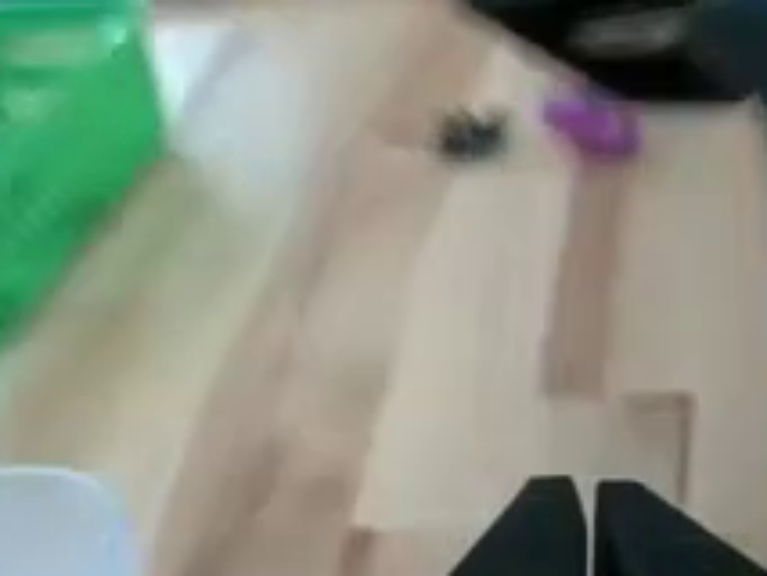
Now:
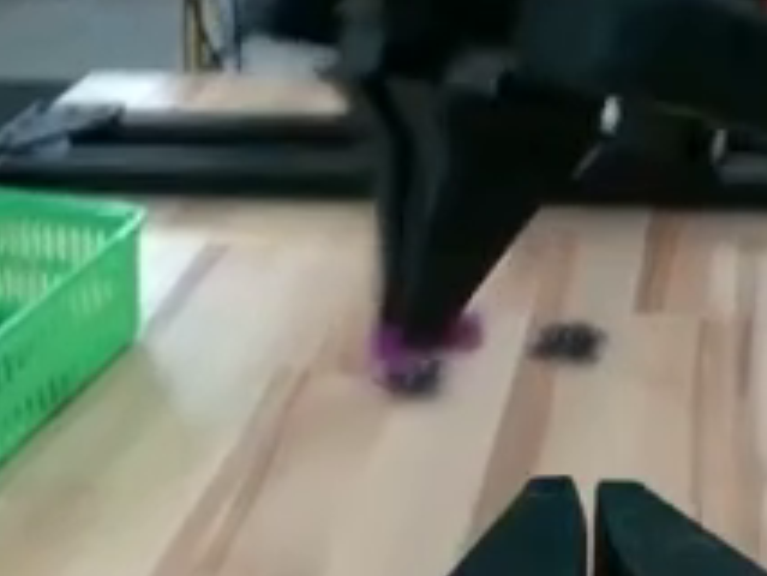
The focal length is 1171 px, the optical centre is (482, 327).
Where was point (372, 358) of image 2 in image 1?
[425, 121]
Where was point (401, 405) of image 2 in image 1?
[463, 166]
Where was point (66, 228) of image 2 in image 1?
[70, 30]
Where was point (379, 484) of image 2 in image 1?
[449, 259]
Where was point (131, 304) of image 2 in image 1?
[151, 101]
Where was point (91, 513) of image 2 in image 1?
[140, 332]
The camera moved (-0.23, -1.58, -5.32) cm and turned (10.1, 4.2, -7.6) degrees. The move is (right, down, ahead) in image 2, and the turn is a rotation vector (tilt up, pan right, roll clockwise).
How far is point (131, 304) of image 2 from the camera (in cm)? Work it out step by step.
Same point in image 1: (151, 101)
Lens distortion: small
Without the rotation = (151, 101) rotated by (-10.1, -4.2, 7.6) degrees = (84, 260)
Disparity in x = 84 − 131 = -47 px
Pixels from centre = 84 − 482 = -398 px
Depth = (focal length × move right − pixels from centre × move ahead) / disparity = (1171 × (-0.23) − (-398) × (-5.32)) / (-47) = (-269.33 − 2117.36) / (-47) = -2386.69 / (-47) = 50.8 cm
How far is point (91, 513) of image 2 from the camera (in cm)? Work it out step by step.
Same point in image 1: (140, 332)
Lens distortion: small
Without the rotation = (140, 332) rotated by (-10.1, -4.2, 7.6) degrees = (28, 490)
Disparity in x = 28 − 91 = -63 px
Pixels from centre = 28 − 482 = -454 px
Depth = (focal length × move right − pixels from centre × move ahead) / disparity = (1171 × (-0.23) − (-454) × (-5.32)) / (-63) = (-269.33 − 2415.28) / (-63) = -2684.61 / (-63) = 42.6 cm
